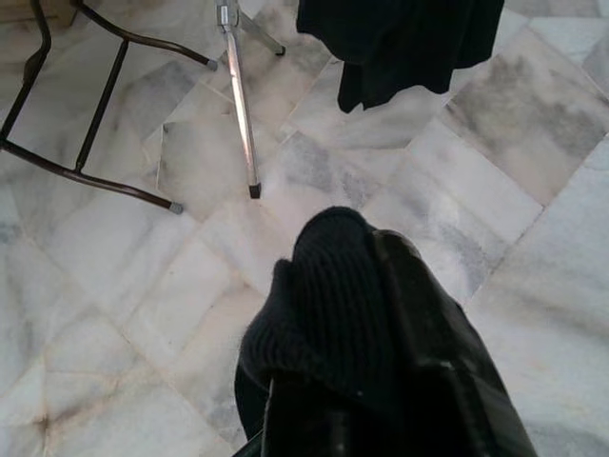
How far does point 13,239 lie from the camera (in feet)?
3.043

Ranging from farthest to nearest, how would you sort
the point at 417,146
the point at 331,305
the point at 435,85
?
the point at 417,146, the point at 435,85, the point at 331,305

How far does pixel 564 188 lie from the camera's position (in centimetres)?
76.5

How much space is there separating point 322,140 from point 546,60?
1.801ft

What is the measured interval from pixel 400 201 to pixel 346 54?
369mm

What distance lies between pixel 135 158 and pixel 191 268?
0.339 metres

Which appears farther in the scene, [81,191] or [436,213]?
[81,191]

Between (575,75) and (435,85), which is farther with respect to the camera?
(575,75)

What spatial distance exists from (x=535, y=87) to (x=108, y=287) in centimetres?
105.1

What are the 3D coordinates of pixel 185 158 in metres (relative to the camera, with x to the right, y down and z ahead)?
(-0.295, -0.152, 0.924)

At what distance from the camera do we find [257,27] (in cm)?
91.7

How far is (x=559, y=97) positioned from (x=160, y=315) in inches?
38.58

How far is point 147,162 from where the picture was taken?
936mm

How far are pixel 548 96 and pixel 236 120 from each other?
2.350ft

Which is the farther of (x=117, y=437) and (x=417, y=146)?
(x=417, y=146)

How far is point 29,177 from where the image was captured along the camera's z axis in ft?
3.262

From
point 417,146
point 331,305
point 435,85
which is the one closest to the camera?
point 331,305

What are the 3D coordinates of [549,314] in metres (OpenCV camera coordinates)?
(0.433, 0.167, 0.681)

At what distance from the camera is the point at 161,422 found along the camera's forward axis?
0.708 metres

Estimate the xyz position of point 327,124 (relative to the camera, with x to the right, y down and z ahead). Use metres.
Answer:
(0.049, -0.229, 0.902)

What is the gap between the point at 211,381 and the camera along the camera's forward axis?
2.365ft

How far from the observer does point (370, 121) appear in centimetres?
88.9

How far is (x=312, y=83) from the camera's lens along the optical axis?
0.953 metres
